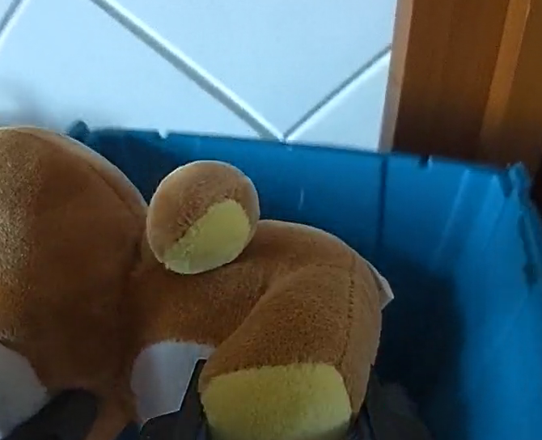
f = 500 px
What depth would a depth sensor at the camera report for the blue bin at [463, 227]?
Around 16.9 inches.
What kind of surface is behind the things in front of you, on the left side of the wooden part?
White tiles with diagonal lines
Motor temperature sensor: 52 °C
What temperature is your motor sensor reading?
52 °C
Tell me the distance from the viewpoint to the point at [264, 161].
It's about 17.3 inches away.
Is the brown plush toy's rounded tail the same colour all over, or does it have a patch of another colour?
It has a yellow patch
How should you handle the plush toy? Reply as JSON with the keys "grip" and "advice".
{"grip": "gentle but firm", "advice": "Grasp the soft body, let it compress a little, and avoid pulling on the small parts that stick out."}
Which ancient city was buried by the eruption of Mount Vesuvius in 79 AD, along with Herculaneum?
Pompeii
How far into the scene is the point at [154, 361], counting from the camera?
5.1 inches or so.
